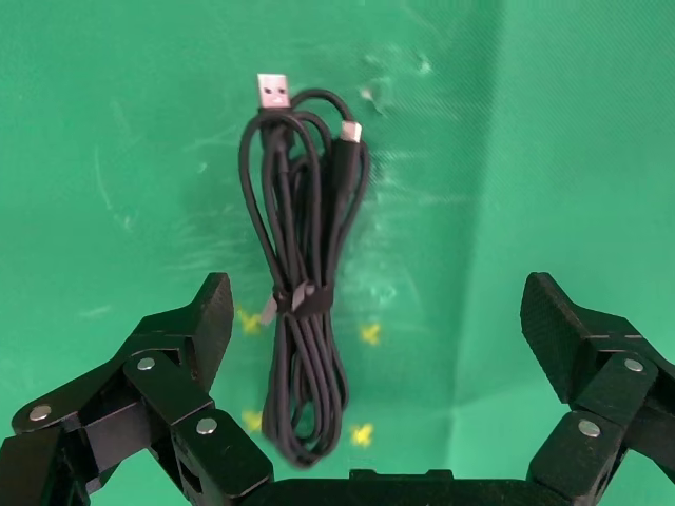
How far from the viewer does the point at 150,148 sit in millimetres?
212

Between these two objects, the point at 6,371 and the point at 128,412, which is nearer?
the point at 128,412

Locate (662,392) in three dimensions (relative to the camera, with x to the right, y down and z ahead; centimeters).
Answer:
(7.5, 3.2, 10.2)

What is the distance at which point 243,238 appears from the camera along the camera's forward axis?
0.716ft

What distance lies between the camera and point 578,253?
0.21 meters

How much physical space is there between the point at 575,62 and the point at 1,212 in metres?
0.27

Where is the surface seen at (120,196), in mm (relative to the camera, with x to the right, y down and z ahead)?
(-102, -26, 218)

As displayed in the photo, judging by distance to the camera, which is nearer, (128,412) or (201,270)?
(128,412)

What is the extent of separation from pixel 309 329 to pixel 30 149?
0.15 m

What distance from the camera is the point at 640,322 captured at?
8.41 inches

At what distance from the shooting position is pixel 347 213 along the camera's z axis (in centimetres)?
20.4

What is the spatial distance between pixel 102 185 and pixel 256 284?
0.279 ft

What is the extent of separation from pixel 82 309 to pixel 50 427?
16.0cm

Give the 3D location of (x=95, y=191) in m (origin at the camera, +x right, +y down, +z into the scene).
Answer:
(-0.113, -0.029, 0.219)

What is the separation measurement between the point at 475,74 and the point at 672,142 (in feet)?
0.30

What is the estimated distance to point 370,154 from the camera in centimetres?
20.4

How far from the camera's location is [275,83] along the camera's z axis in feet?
0.62

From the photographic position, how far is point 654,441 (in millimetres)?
101

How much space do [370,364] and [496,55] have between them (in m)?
0.15

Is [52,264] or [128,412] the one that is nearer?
[128,412]

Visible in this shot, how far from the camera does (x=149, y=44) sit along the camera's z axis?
0.660 ft
